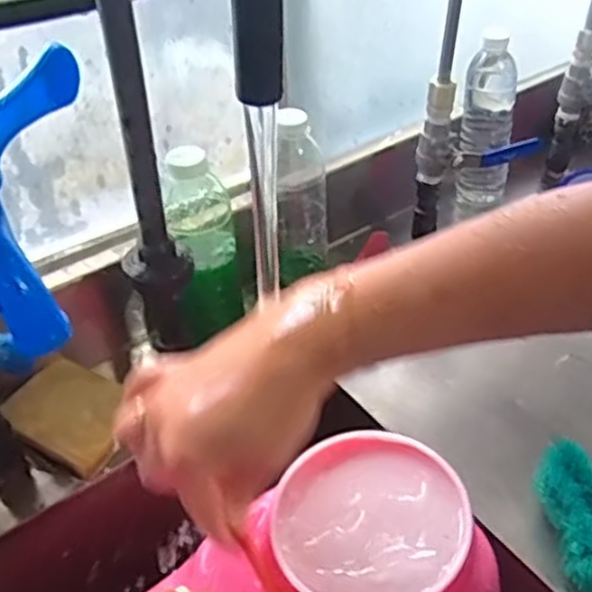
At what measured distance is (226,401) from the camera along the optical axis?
14.42 inches

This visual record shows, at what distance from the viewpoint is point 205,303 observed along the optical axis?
638 mm

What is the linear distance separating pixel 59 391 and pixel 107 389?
41 mm

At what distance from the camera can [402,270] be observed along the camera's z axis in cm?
35.2

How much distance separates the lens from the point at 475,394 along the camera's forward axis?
2.088ft

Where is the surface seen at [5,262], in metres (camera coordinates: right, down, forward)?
(-0.099, -0.013, 0.272)

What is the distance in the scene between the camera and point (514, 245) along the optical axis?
0.34m

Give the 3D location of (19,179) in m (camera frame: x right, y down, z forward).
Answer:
(-0.250, -0.110, 0.716)

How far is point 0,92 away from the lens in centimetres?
66.1

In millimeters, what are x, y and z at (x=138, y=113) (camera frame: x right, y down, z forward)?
(-100, -121, 494)

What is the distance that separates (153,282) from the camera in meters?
0.58

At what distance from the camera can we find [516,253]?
33.6cm

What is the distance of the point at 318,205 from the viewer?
0.70m

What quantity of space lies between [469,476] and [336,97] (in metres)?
0.46
